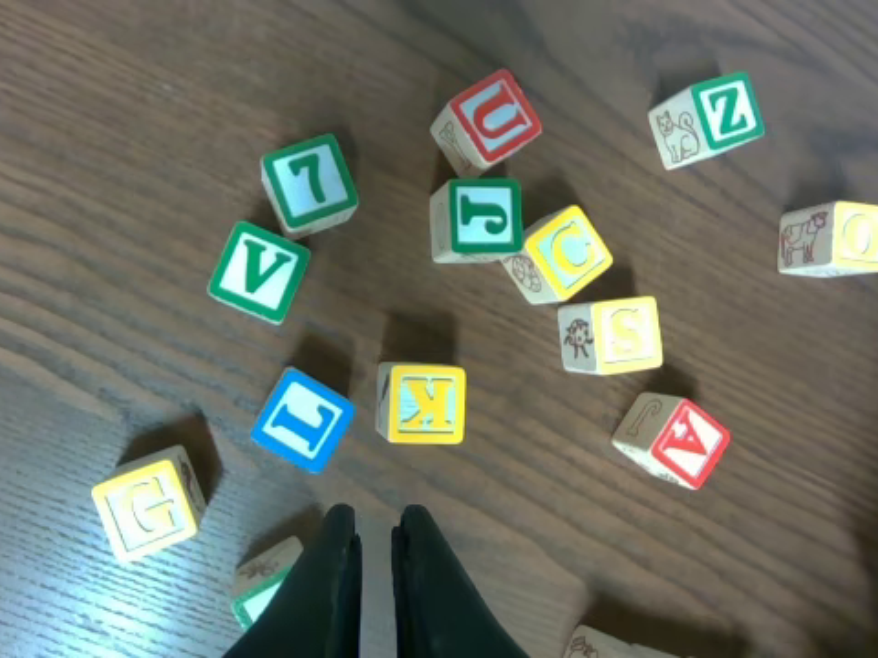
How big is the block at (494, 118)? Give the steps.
Real span: about 3.9 cm
Edge pixels: (443, 151), (525, 99)
Apparent span = sqrt((525 - 443)^2 + (151 - 99)^2) = 97 px
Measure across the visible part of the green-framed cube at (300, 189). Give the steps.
Real span: about 3.2 cm
Edge pixels: (271, 201), (350, 171)
Apparent span = sqrt((350 - 271)^2 + (201 - 171)^2) = 85 px
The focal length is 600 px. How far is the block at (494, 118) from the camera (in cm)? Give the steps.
Depth = focal length * real span / apparent span = 600 * 3.9 / 97 = 24.1 cm
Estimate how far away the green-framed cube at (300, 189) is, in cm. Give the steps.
Depth = focal length * real span / apparent span = 600 * 3.2 / 85 = 22.6 cm
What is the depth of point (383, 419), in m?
0.24
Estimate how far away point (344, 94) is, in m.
0.26
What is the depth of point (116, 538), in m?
0.21
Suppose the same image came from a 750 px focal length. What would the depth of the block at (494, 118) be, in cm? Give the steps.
Depth = focal length * real span / apparent span = 750 * 3.9 / 97 = 30.2 cm
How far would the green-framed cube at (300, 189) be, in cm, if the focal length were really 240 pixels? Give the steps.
Depth = focal length * real span / apparent span = 240 * 3.2 / 85 = 9.0 cm
